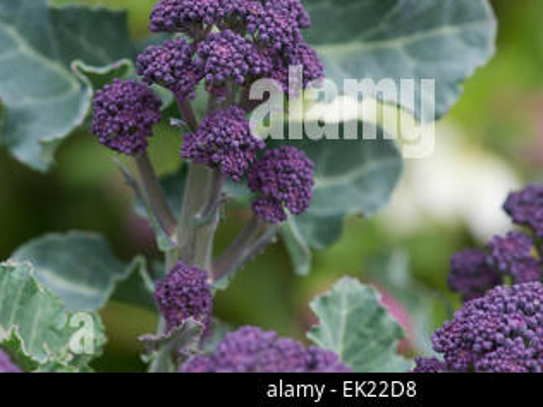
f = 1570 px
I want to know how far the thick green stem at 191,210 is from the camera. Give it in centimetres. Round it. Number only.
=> 52
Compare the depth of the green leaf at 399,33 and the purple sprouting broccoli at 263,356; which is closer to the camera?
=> purple sprouting broccoli
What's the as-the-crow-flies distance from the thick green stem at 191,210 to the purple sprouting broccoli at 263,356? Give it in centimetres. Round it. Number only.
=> 9
